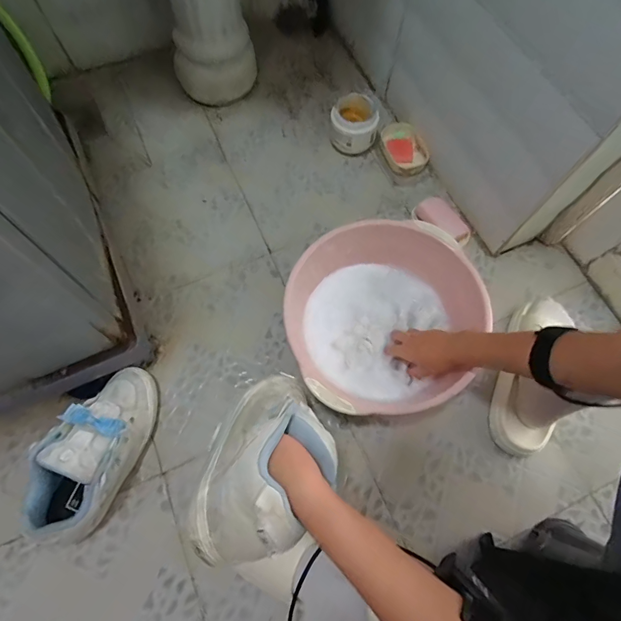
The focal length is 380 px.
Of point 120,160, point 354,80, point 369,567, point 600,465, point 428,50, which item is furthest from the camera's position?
point 354,80

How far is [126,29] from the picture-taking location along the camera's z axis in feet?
2.83

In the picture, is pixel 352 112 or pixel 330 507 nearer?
pixel 330 507

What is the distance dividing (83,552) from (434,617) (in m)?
0.53

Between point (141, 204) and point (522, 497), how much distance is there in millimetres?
886

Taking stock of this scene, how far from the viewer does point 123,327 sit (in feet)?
1.96

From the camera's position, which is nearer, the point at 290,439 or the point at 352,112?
the point at 290,439

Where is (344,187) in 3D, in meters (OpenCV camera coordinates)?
(0.074, -0.268, 0.835)

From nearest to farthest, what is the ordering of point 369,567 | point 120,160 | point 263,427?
point 369,567
point 263,427
point 120,160

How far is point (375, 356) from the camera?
0.64m

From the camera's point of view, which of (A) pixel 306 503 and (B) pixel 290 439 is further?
(B) pixel 290 439

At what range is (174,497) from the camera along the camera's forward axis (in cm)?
58.6

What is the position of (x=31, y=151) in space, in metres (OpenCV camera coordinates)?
(-0.342, -0.196, 0.469)

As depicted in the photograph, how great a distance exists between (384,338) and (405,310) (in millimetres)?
73

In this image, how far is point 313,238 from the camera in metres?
0.74

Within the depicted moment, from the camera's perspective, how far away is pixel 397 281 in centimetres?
70.2

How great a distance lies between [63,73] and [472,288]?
1.05 meters

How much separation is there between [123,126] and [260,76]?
1.149 feet

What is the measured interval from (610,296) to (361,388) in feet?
1.72

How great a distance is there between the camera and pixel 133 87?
0.90 m

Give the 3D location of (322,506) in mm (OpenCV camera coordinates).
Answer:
(10, 165, 322)

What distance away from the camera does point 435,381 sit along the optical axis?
628 millimetres

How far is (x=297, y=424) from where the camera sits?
0.38m
